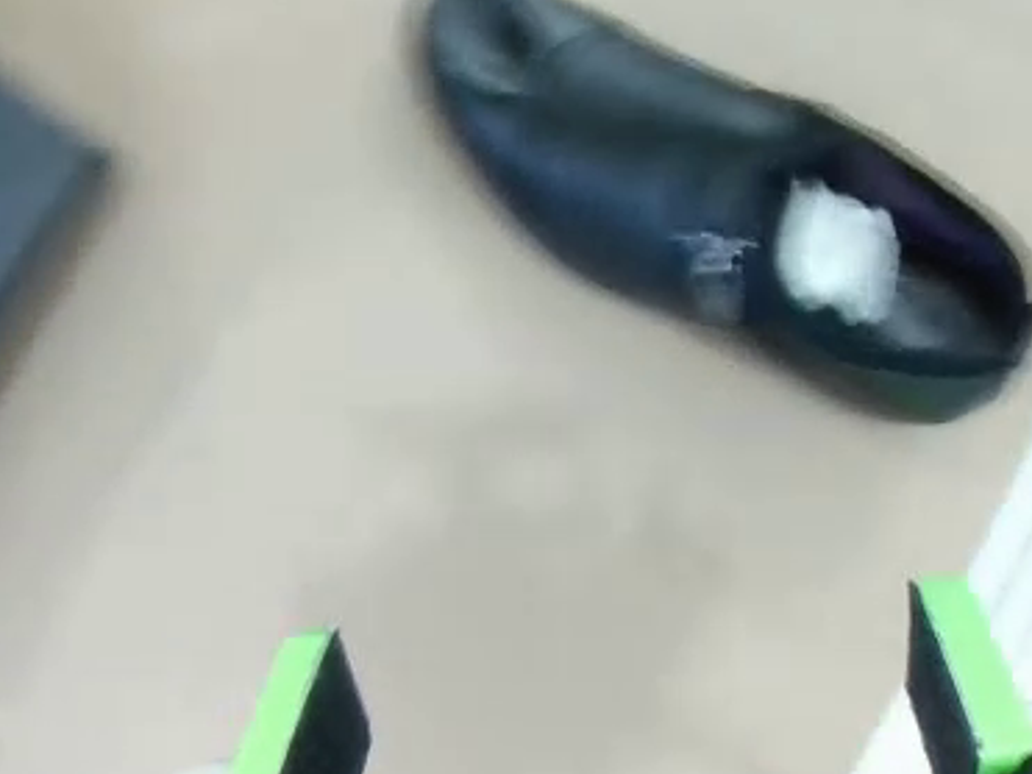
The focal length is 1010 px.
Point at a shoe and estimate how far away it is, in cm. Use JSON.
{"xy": [713, 199], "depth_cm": 34.8}
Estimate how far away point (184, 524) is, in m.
0.375
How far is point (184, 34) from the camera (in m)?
0.401
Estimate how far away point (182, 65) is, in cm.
39.9
